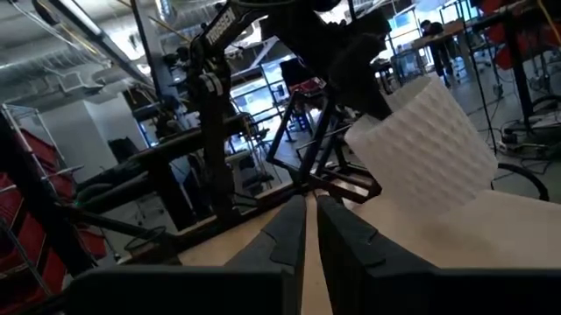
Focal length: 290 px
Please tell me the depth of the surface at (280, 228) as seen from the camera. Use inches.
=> 3 in.
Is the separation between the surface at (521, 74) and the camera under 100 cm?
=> No.
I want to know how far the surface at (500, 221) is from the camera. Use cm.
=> 31 cm.
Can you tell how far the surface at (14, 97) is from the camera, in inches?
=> 131 in.
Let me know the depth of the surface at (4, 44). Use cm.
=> 307 cm.
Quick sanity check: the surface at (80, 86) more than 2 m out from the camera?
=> Yes.
